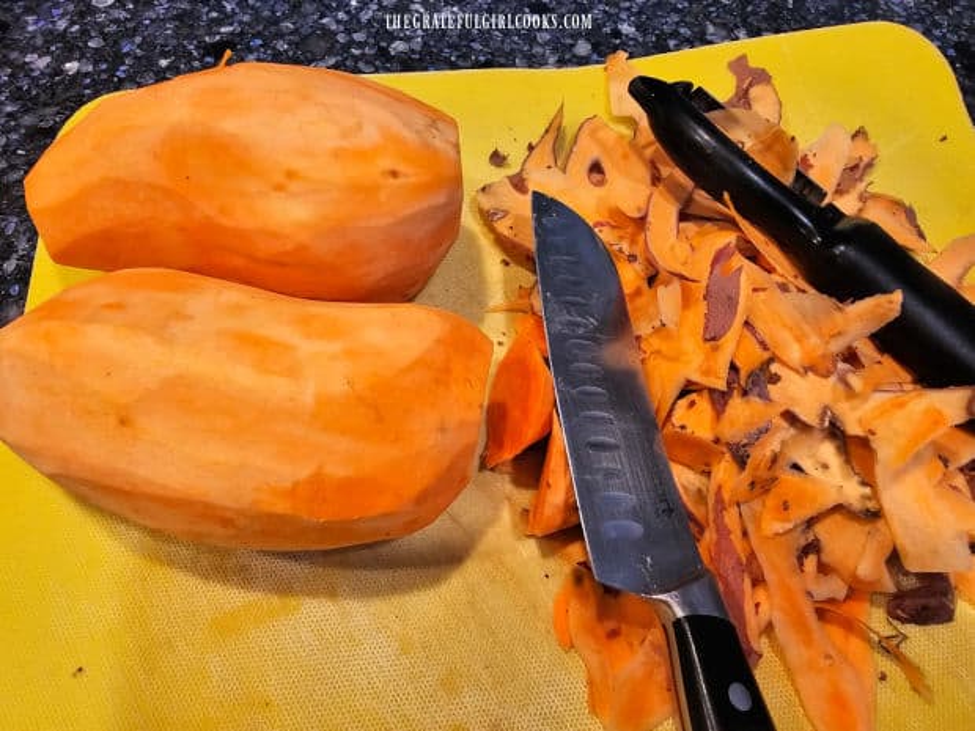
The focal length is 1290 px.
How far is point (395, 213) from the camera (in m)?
0.422
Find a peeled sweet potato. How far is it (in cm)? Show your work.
Location: (257, 183)
Endpoints: (27, 176), (461, 189)
Size in the image = √((461 − 27)² + (189 − 176)²) = 434 px
Real size ≈ 14.1 cm
Depth = focal length × real size ÷ size in the image = 1290 × 14.1 ÷ 434 = 41.9 cm
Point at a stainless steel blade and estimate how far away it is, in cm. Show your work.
Location: (607, 412)
Endpoints: (551, 198), (651, 595)
Size in the image = √((651 − 551)² + (595 − 198)²) = 409 px
Real size ≈ 13.8 cm
Depth = focal length × real size ÷ size in the image = 1290 × 13.8 ÷ 409 = 43.5 cm
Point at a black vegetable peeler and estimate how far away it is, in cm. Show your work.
Location: (818, 236)
Endpoints: (632, 82), (972, 365)
Size in the image = √((972 − 632)² + (365 − 82)²) = 442 px
Real size ≈ 16.1 cm
Depth = focal length × real size ÷ size in the image = 1290 × 16.1 ÷ 442 = 47.0 cm
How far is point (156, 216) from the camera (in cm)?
41.7
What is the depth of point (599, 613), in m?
0.427
